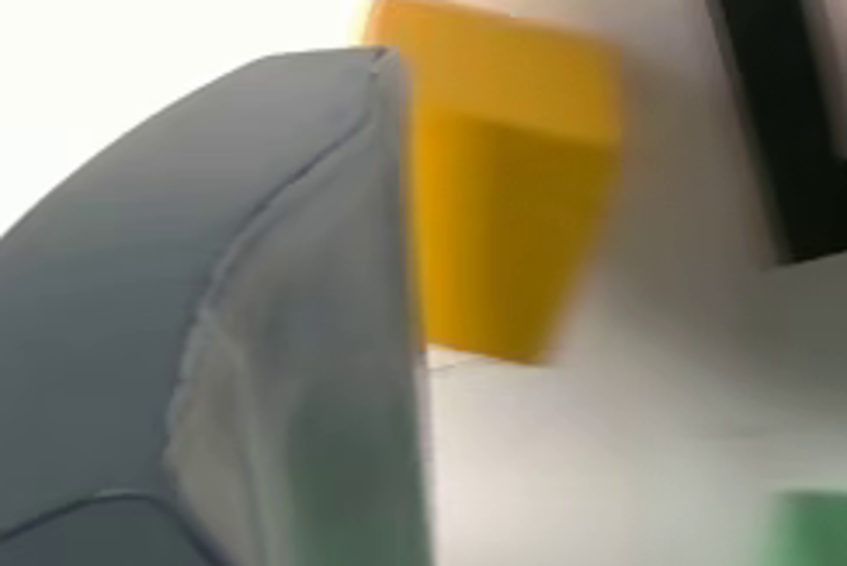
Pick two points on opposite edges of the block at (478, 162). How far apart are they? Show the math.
Real size ~ 5.4 cm
Edges: (441, 346), (507, 19)
Size in the image = sqrt((507 - 441)**2 + (346 - 19)**2) = 334 px
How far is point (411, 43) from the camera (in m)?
0.21
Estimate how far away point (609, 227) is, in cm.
24.4
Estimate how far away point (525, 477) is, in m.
0.27
